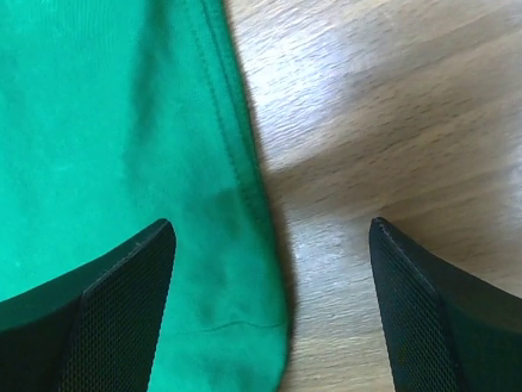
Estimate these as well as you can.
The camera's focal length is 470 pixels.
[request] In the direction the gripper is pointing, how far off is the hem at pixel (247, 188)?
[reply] About 1.8 cm.
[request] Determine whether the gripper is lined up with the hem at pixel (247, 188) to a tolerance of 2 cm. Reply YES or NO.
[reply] YES.
